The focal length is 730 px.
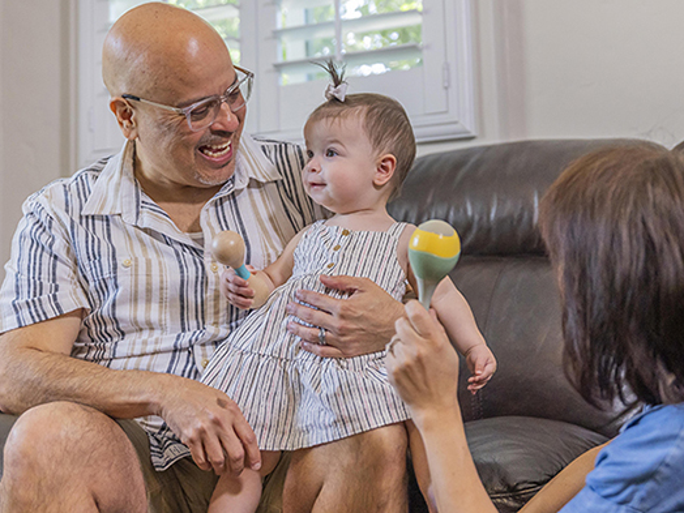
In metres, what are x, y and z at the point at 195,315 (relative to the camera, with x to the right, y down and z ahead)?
(-0.28, 0.11, 1.41)

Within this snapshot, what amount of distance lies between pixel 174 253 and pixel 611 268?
934 millimetres

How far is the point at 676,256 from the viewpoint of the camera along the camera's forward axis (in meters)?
0.67

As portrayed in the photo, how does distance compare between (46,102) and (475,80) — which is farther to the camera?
(46,102)

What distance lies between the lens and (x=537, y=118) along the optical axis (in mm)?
2315

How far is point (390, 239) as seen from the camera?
4.35 ft

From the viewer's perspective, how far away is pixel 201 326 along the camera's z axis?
141 cm

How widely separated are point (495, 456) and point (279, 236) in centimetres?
61

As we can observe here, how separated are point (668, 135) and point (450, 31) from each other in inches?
29.8

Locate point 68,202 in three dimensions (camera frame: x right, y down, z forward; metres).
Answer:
(-0.53, -0.10, 1.45)

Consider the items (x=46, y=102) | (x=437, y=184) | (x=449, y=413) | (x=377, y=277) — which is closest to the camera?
(x=449, y=413)

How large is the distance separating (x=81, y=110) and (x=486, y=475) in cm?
243

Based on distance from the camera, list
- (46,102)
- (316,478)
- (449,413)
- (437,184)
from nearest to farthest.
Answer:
1. (449,413)
2. (316,478)
3. (437,184)
4. (46,102)

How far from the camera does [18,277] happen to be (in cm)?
137

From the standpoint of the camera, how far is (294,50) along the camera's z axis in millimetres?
2660

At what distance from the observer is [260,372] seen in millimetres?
1216

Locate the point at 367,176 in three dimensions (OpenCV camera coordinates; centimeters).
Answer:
(5, -15, 136)

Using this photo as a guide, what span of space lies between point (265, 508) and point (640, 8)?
5.98 feet

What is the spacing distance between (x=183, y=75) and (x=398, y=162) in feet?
1.45

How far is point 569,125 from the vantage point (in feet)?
7.44

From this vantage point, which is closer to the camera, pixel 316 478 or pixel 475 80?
pixel 316 478

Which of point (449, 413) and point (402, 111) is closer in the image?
point (449, 413)

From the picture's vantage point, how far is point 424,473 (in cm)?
112
